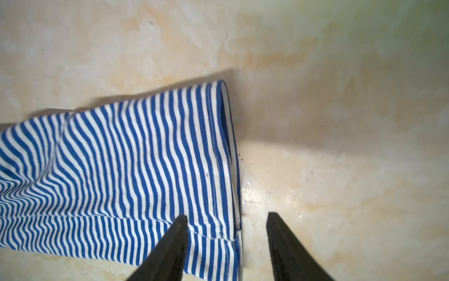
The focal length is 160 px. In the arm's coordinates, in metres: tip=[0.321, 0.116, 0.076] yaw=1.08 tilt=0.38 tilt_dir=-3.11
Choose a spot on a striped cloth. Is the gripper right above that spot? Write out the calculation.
Striped cloth: pixel (103, 172)
Spot straight below the gripper: (236, 187)
Error right in the picture ≈ -0.150 m
Error up in the picture ≈ 0.003 m
Picture right, in the arm's axes = (cos(yaw), sin(yaw)) = (cos(1.08), sin(1.08)) = (0.471, 0.882)
Picture up, in the arm's axes = (-sin(yaw), cos(yaw)) = (-0.882, 0.471)
Move = error right * picture right + error up * picture up = -0.150 * (0.471, 0.882) + 0.003 * (-0.882, 0.471) = (-0.073, -0.131) m
New position = tip + move = (0.321, 0.116) + (-0.073, -0.131) = (0.248, -0.015) m
Length of the move = sqrt((-0.073)^2 + (-0.131)^2) = 0.150 m
Lined up (within 0.02 m)? 0.150 >= 0.02, so no
